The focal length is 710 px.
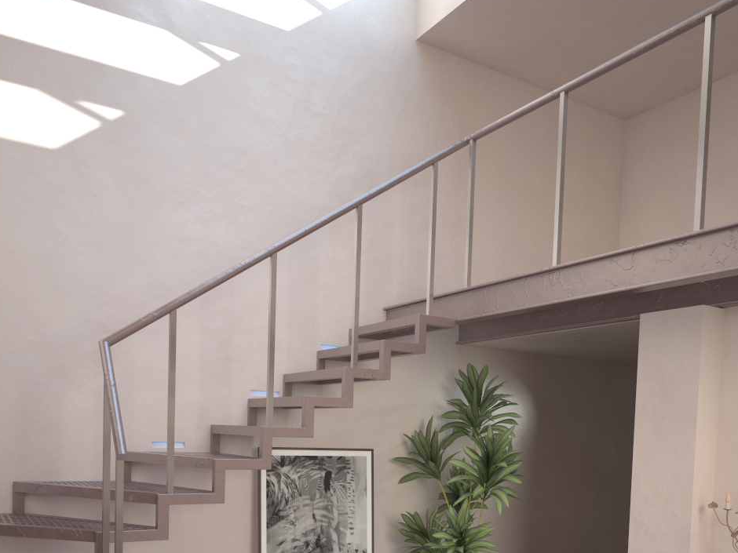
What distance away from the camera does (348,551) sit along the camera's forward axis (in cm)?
482

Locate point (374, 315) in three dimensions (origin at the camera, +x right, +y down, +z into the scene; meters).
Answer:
(0.04, 0.29, 5.44)

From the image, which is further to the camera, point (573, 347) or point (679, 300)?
point (573, 347)

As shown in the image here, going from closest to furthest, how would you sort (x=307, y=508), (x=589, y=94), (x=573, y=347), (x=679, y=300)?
(x=679, y=300) → (x=307, y=508) → (x=573, y=347) → (x=589, y=94)

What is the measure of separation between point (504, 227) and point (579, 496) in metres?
2.49

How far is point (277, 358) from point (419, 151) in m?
2.01

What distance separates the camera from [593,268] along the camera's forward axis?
376 centimetres

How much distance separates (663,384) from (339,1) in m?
3.57

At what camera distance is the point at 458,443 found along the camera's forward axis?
18.5 feet

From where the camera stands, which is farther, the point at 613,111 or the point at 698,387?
the point at 613,111

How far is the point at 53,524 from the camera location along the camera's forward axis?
11.8 ft

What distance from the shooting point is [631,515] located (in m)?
3.83

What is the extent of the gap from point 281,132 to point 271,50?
53cm

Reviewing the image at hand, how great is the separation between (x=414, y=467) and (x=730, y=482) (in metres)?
2.44

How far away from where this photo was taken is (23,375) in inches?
165

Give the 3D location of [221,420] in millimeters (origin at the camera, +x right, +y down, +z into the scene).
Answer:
(-991, 937, 4704)

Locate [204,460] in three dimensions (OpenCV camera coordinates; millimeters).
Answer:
(-902, 978, 3796)

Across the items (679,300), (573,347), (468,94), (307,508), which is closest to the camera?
(679,300)

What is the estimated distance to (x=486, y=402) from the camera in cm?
542

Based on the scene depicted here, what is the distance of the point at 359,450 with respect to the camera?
16.6ft

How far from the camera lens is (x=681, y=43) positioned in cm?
586

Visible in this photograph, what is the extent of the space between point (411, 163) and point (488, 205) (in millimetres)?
782

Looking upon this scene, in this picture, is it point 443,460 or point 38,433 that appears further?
point 443,460
